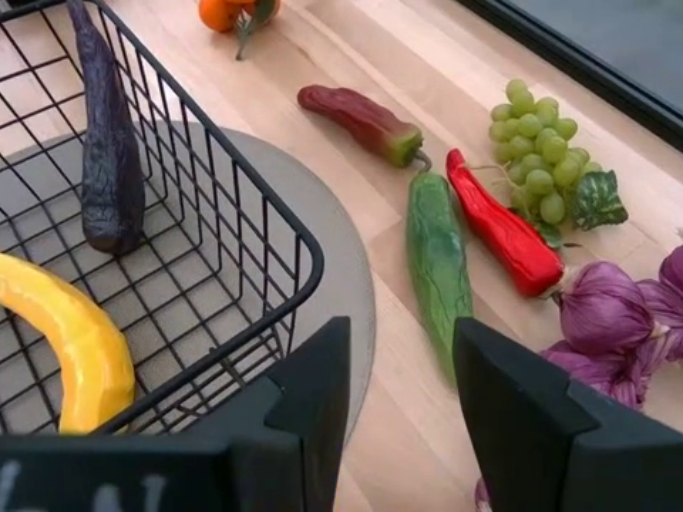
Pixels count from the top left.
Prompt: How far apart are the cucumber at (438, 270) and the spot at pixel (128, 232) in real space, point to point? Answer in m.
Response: The distance is about 0.212 m.

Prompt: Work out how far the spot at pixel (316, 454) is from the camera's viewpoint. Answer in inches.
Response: About 2.6 in from the camera.

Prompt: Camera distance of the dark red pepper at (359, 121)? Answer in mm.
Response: About 380 mm.

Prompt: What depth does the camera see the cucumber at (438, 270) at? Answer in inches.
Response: It's roughly 11.8 in from the lens.

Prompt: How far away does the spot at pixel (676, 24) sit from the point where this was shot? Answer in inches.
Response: Maybe 65.6 in.

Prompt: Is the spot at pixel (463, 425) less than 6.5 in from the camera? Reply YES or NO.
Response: NO

